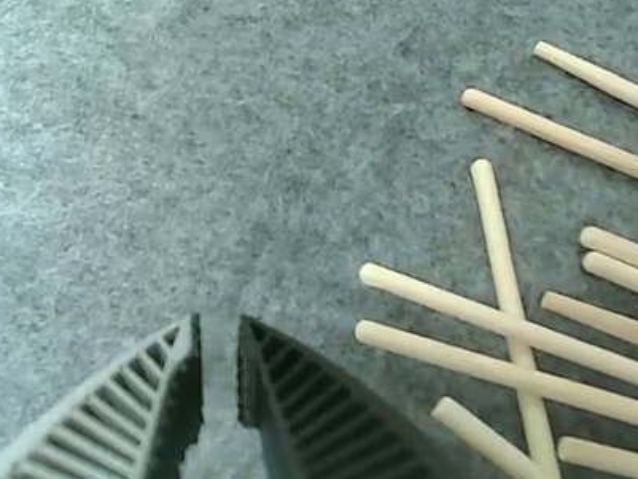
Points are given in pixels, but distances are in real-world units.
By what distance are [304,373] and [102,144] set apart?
0.117 m

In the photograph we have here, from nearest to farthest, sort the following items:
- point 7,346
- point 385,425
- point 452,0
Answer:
point 385,425
point 7,346
point 452,0

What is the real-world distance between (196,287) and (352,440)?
0.314 ft

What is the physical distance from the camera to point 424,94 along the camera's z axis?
0.217 meters

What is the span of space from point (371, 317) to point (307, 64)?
82 millimetres

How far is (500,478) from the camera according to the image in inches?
6.90

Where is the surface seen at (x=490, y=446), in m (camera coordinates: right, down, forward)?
(0.040, 0.048, 0.173)

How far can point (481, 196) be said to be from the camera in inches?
7.99

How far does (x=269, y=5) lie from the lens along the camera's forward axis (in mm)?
228

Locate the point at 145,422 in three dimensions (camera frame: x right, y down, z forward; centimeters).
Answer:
(-2.5, 2.6, 10.3)

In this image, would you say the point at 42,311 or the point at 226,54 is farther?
the point at 226,54

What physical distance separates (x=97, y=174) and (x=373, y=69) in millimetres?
88

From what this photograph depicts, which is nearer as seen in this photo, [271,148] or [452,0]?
[271,148]

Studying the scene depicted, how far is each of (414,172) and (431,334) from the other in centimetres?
4.7

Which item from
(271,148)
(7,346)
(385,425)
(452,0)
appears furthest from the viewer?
(452,0)

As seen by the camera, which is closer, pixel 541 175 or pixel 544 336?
pixel 544 336

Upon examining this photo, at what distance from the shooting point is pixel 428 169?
0.679 ft

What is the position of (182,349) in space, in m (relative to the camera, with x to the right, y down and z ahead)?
(-0.023, 0.019, 0.121)

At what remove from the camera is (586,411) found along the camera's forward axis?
0.598 ft

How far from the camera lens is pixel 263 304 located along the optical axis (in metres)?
0.188

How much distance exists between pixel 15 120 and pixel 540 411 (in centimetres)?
16.4

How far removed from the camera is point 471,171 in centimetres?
20.7

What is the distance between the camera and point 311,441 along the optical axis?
102 millimetres
